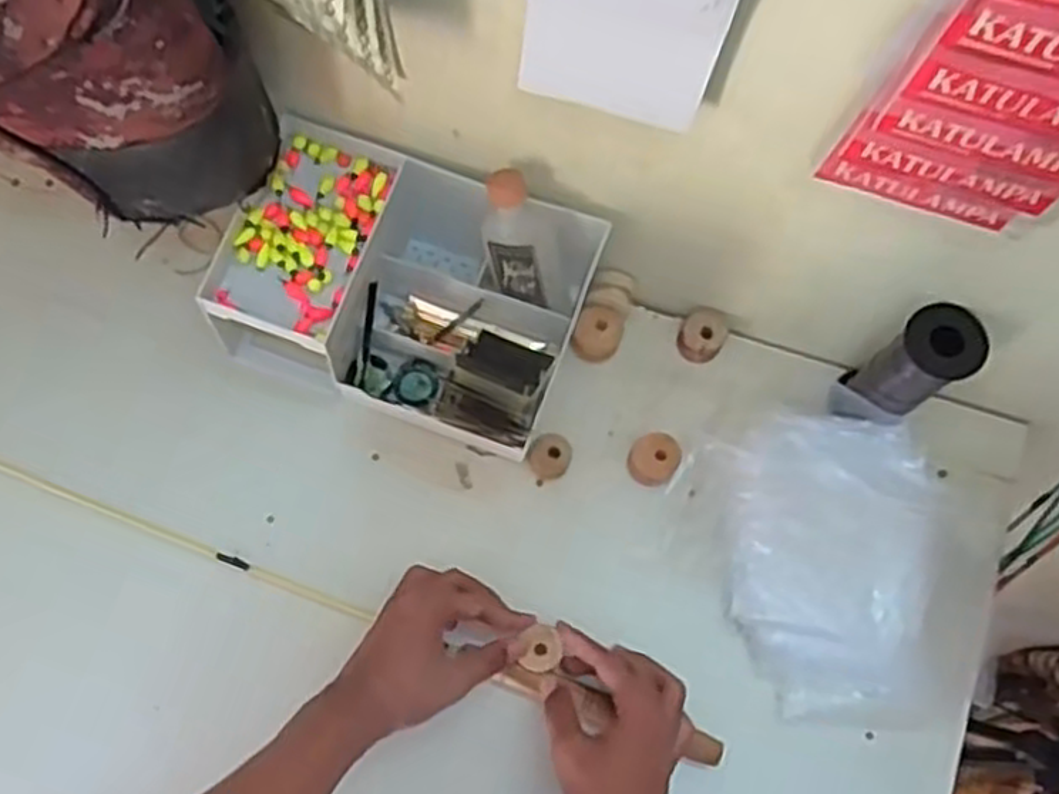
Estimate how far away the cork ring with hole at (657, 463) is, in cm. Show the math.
Opposite edges: (626, 459), (682, 459)
Physical size ≈ 3.9 cm
Size in pixels = 682 − 626 = 56 px
Focal length ≈ 960 px
Distance = focal length × physical size / size in pixels = 960 × 3.9 / 56 = 66.9 cm
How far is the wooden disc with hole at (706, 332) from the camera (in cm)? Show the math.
Opposite edges: (703, 307), (703, 364)
Physical size ≈ 4.1 cm
Size in pixels = 364 − 307 = 57 px
Distance = focal length × physical size / size in pixels = 960 × 4.1 / 57 = 69.1 cm
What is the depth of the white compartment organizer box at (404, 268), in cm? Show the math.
Opposite edges: (232, 215), (563, 346)
Physical size ≈ 24.6 cm
Size in pixels = √((563 − 232)² + (346 − 215)²) = 356 px
Distance = focal length × physical size / size in pixels = 960 × 24.6 / 356 = 66.3 cm
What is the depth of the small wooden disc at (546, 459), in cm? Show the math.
Opposite edges: (549, 433), (549, 483)
Physical size ≈ 3.5 cm
Size in pixels = 483 − 433 = 50 px
Distance = focal length × physical size / size in pixels = 960 × 3.5 / 50 = 67.2 cm
